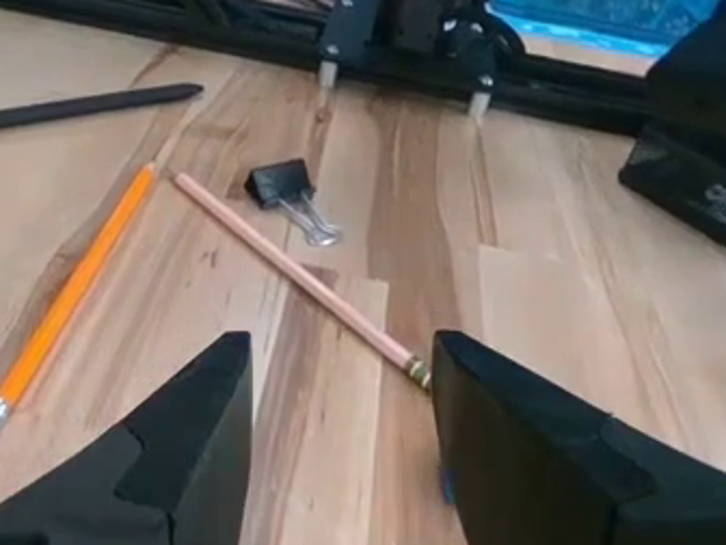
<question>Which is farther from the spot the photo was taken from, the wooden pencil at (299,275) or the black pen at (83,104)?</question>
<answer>The black pen.</answer>
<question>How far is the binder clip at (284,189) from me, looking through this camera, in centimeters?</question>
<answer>35.6 centimeters.</answer>
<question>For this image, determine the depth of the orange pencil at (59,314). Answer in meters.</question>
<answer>0.261 meters.</answer>
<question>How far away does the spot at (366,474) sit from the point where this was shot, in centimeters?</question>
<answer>24.4 centimeters.</answer>
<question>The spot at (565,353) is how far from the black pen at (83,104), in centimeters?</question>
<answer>28.6 centimeters.</answer>
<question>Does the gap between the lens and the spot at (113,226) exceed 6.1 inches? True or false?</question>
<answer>True.</answer>
